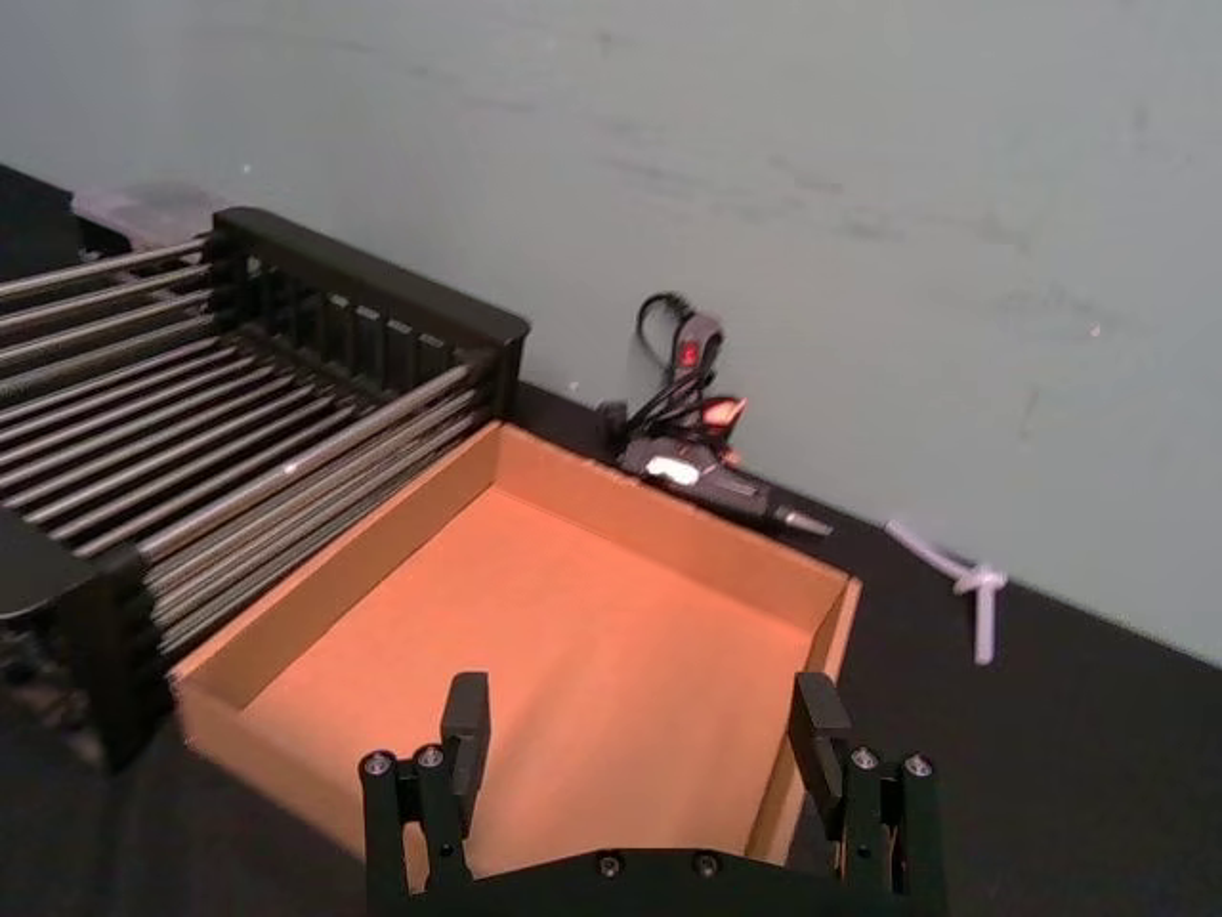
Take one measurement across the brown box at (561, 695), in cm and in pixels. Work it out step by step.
True size ≈ 20.0 cm
Opposite edges: (293, 578), (800, 800)
Size in pixels = √((800 - 293)² + (800 - 578)²) = 553 px
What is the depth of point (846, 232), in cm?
38.8
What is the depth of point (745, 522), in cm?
42.7
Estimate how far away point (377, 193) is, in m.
0.51
